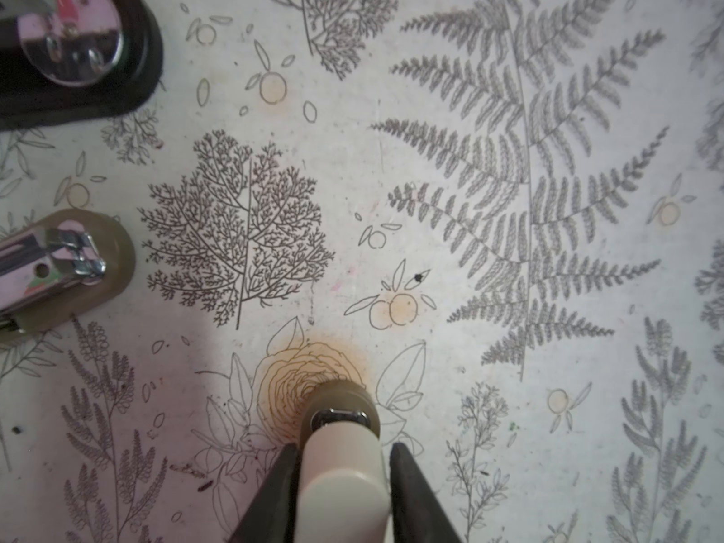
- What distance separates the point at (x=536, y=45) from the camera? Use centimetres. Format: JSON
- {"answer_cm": 10.8}
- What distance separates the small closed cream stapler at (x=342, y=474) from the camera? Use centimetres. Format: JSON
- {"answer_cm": 6.4}
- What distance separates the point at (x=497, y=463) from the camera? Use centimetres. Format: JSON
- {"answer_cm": 11.4}
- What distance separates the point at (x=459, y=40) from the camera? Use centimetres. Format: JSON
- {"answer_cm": 10.6}
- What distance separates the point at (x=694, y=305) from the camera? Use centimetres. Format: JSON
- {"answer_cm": 11.8}
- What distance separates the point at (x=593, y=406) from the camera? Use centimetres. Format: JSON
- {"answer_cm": 11.6}
